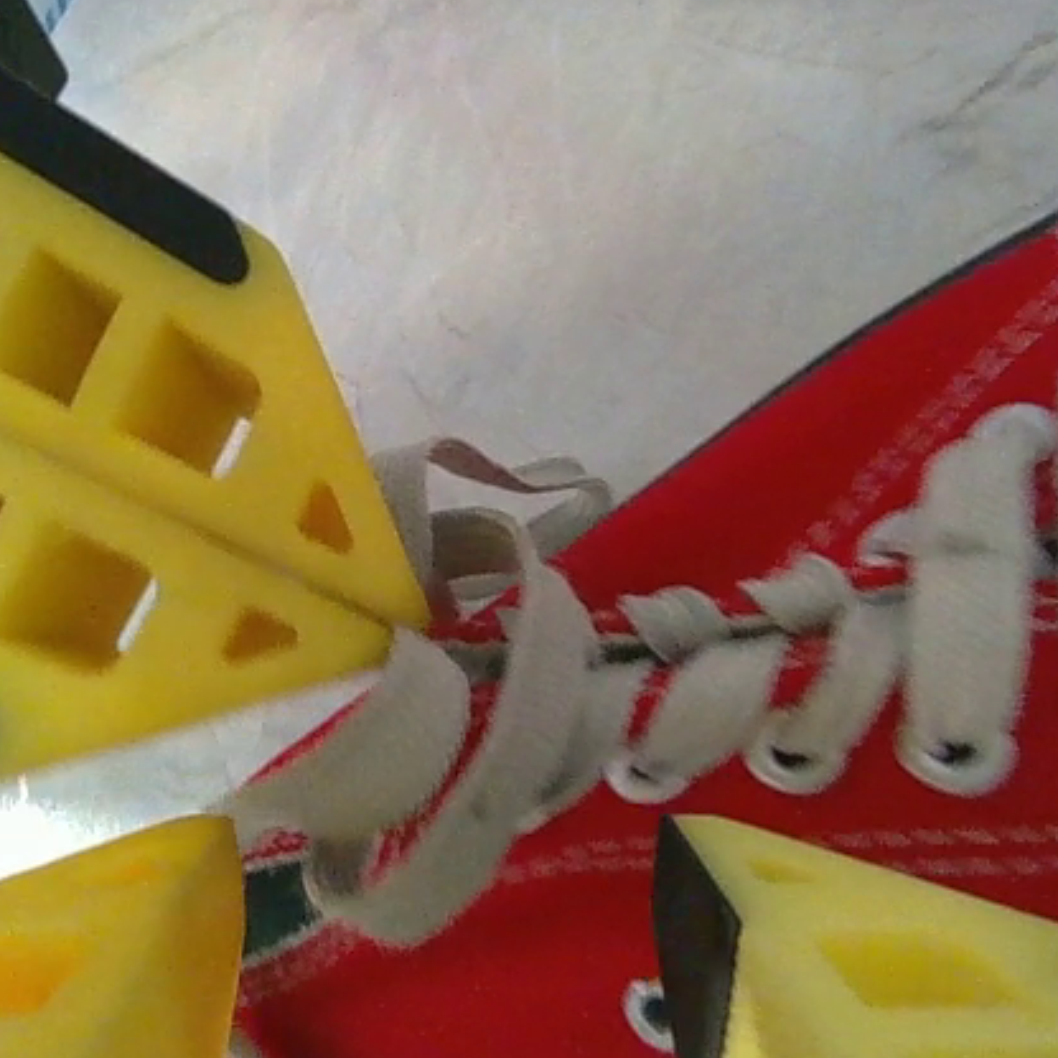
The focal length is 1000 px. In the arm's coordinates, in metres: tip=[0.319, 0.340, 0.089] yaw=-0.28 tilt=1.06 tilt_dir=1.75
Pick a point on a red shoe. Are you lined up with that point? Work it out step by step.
Red shoe: pixel (949, 654)
Spot straight below the gripper: (449, 868)
Error right in the picture ≈ 0.041 m
Error up in the picture ≈ 0.019 m
Picture right, in the arm's axes = (cos(yaw), sin(yaw)) = (cos(-0.28), sin(-0.28)) = (0.961, -0.276)
Picture up, in the arm's axes = (-sin(yaw), cos(yaw)) = (0.276, 0.961)
Move = error right * picture right + error up * picture up = 0.041 * (0.961, -0.276) + 0.019 * (0.276, 0.961) = (0.045, 0.007) m
Goal = tip + move = (0.319, 0.340) + (0.045, 0.007) = (0.364, 0.347) m
Distance to move = sqrt(0.045^2 + 0.007^2) = 0.046 m
Lined up (within 0.02 m)? 0.046 >= 0.02, so no
